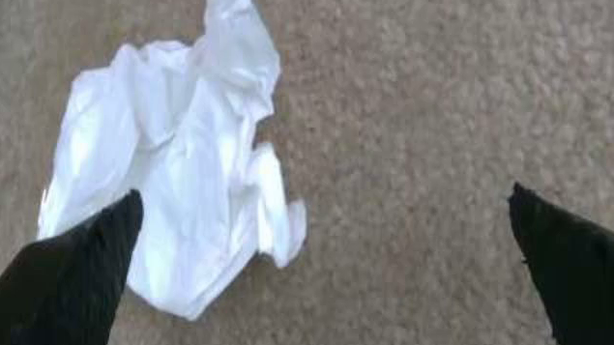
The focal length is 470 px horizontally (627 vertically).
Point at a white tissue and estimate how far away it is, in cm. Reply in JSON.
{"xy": [159, 124], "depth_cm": 15.6}
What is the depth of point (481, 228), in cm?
13.5
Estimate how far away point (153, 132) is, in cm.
15.7
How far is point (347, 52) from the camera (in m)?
0.16
